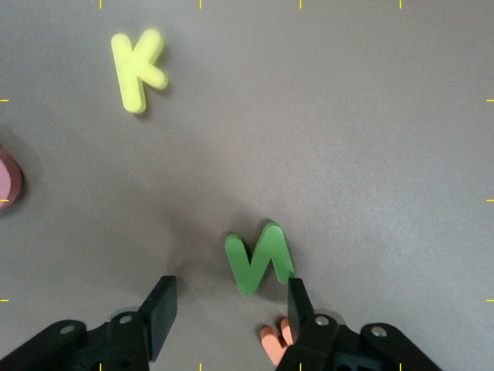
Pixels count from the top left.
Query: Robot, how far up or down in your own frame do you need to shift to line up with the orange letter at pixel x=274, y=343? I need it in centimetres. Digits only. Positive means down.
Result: +1.8
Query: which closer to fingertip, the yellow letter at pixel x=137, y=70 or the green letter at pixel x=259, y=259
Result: green letter
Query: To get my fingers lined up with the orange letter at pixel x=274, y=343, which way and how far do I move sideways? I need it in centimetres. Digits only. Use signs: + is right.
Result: +2.3
